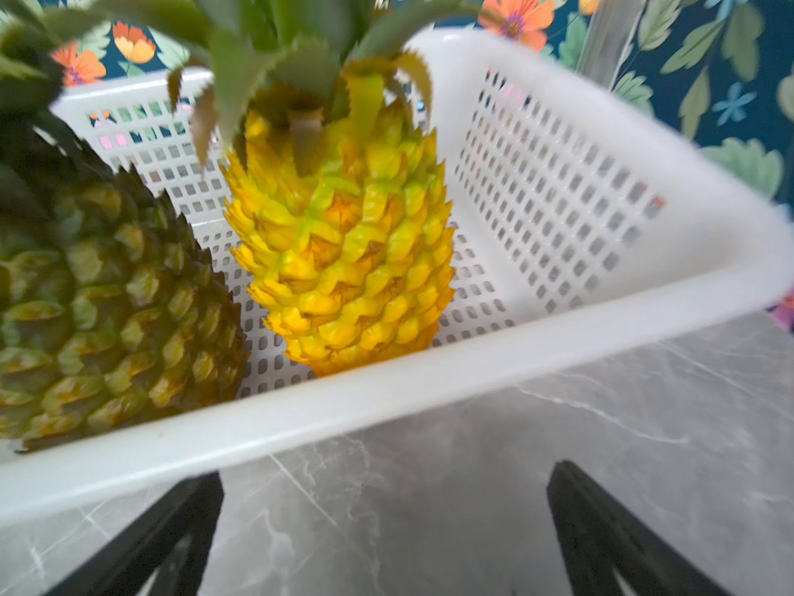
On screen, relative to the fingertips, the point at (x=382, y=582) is lower.
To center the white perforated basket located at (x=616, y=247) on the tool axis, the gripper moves 11.1 centimeters right and 3.5 centimeters up.
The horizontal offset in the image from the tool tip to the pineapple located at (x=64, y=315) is 8.9 centimeters left.
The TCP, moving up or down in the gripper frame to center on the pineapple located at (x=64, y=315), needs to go 4.0 centimeters up.
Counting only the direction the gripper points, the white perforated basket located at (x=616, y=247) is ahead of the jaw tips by 8.6 centimeters.
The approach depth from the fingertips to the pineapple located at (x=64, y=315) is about 1.8 centimeters.
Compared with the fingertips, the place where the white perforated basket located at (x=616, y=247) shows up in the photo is higher.
